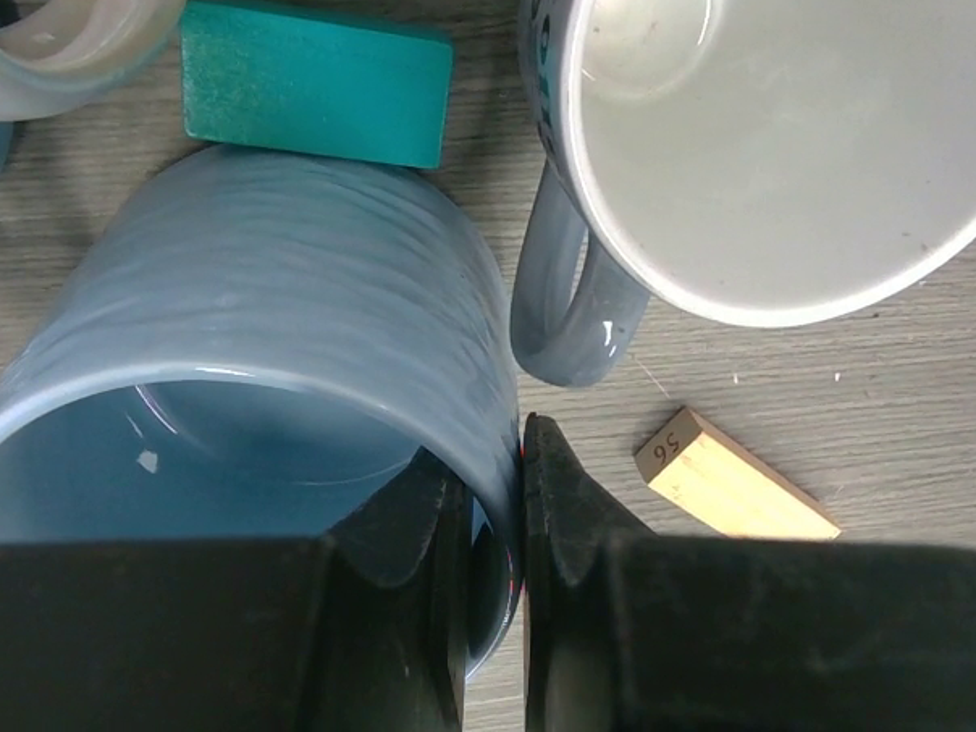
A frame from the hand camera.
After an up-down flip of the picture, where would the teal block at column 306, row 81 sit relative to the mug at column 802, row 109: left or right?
left
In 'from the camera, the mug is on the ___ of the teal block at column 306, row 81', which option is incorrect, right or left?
left
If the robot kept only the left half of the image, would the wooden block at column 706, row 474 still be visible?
no
